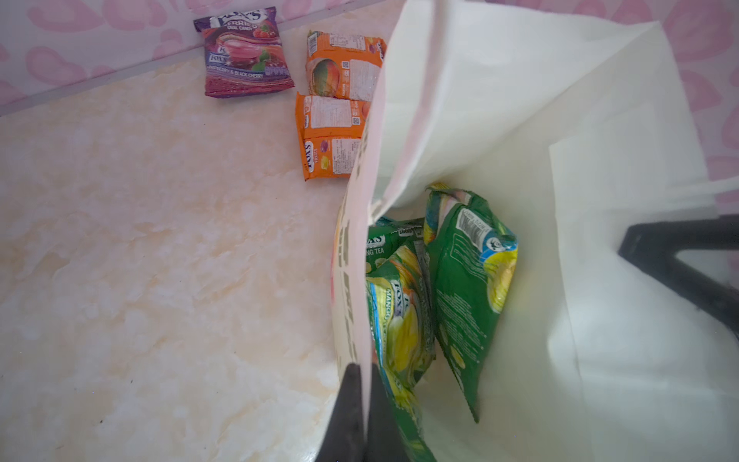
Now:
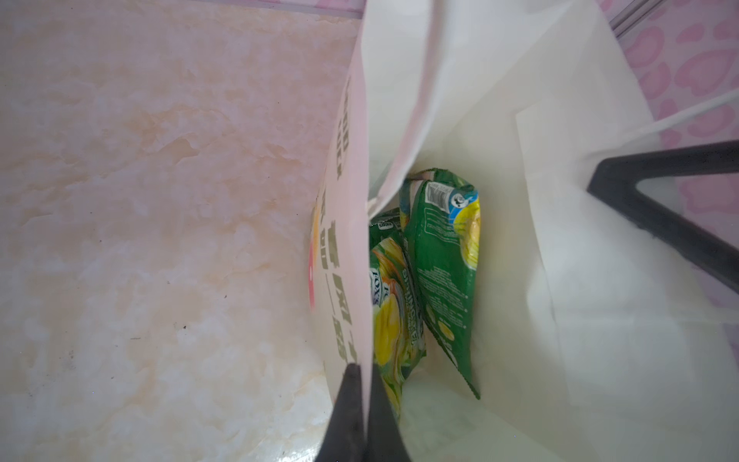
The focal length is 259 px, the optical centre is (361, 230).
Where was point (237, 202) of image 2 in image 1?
[119, 292]
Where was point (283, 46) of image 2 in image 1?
[124, 119]
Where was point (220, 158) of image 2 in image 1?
[91, 257]
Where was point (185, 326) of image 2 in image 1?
[101, 420]
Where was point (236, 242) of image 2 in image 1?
[129, 329]
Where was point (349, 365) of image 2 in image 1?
on the gripper
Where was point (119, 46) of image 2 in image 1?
out of view
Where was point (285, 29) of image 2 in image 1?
[122, 100]
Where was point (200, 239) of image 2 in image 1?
[94, 339]
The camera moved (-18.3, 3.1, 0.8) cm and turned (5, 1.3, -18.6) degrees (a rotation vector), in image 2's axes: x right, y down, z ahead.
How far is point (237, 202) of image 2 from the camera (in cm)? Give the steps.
Match in image 1: (119, 292)
Lens distortion: small
Corrected for the turn = (119, 292) rotated by (-5, -1.3, 18.6) degrees = (94, 233)
Disparity in x = 94 − 237 = -143 px
Pixels from centre = 94 − 361 = -267 px
Depth = (focal length × move right − pixels from centre × move ahead) / disparity = (259 × (-18.3) − (-267) × 0.8) / (-143) = (-4739.7 − (-213.6)) / (-143) = -4526.1 / (-143) = 31.7 cm
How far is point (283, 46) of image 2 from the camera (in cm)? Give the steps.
Match in image 1: (124, 119)
Lens distortion: small, but non-square pixels can throw off triangulation
Estimated depth ≈ 38.8 cm
